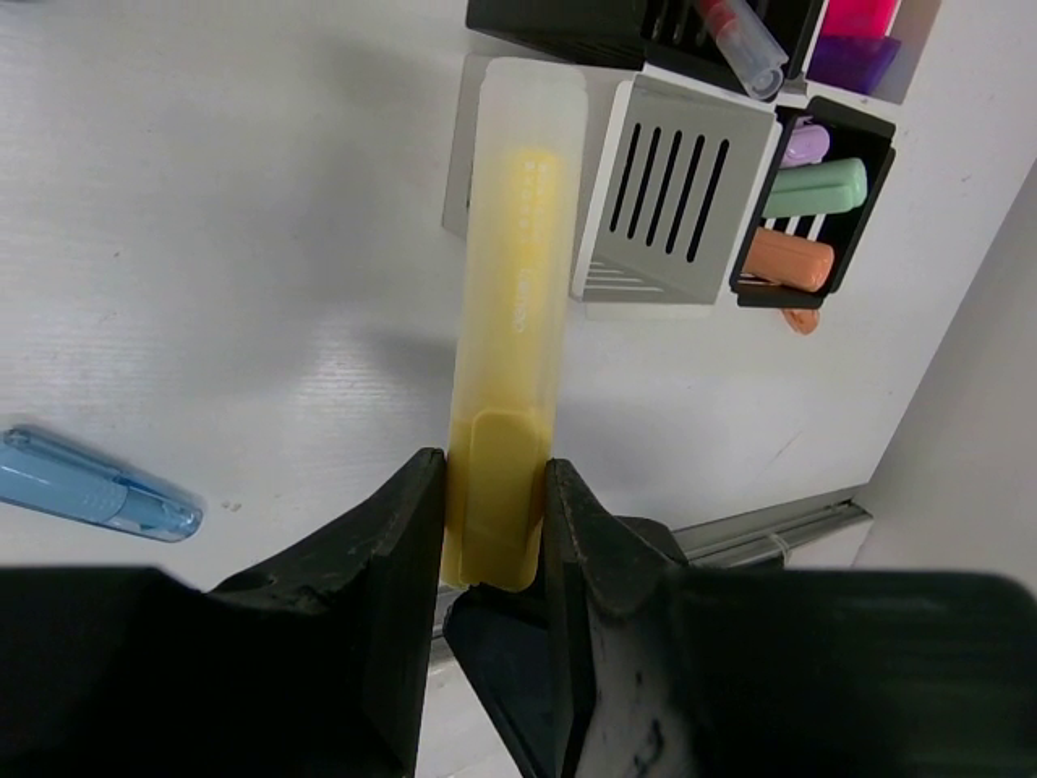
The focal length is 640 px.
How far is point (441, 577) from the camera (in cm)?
14.5
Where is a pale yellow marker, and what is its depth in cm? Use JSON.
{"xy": [516, 276], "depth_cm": 13.4}
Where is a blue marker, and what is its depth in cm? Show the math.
Position in the image: (98, 487)
Edges: (89, 523), (106, 455)
Size in the image = √((106 − 89)² + (523 − 455)²) = 70 px
Real size ≈ 2.8 cm
Depth = focal length × real size ÷ size in the image = 640 × 2.8 ÷ 70 = 25.6 cm
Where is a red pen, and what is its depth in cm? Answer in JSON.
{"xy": [738, 29], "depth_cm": 20.6}
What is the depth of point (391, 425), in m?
0.332
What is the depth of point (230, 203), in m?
0.243
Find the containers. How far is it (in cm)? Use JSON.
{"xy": [673, 195], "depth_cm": 27.6}
